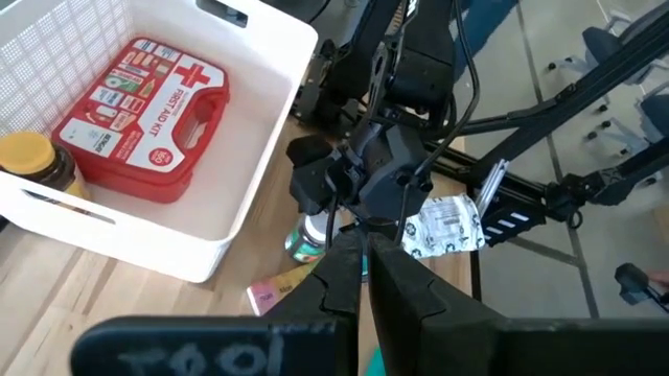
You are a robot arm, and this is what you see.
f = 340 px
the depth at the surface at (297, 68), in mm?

Somewhere near 548 millimetres.

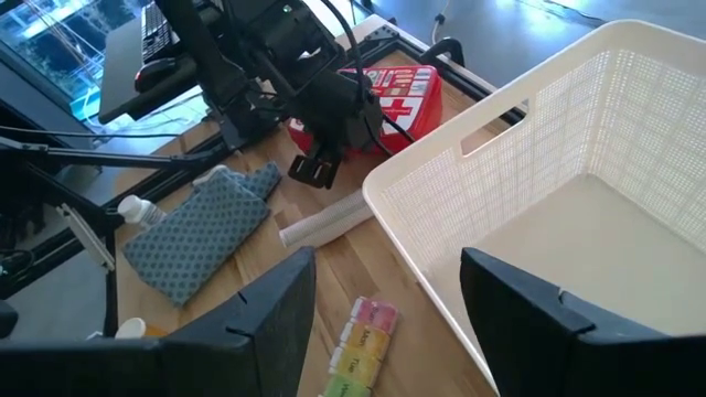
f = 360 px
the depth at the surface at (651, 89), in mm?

Somewhere near 333 millimetres.

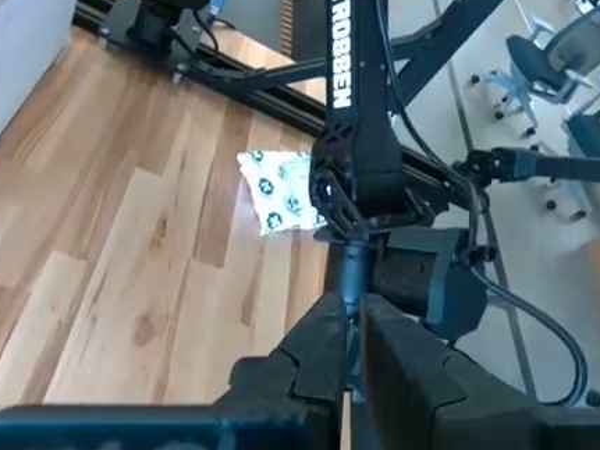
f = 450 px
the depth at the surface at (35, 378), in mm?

Somewhere near 394 millimetres.

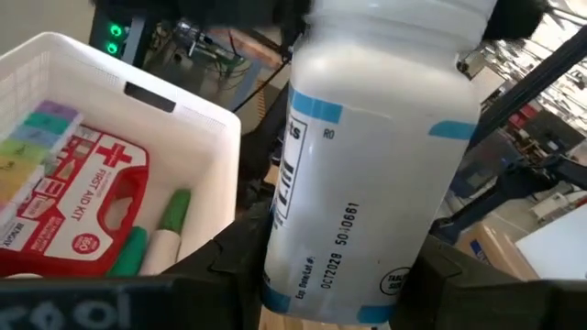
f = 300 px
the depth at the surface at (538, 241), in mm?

Somewhere near 2980 millimetres.

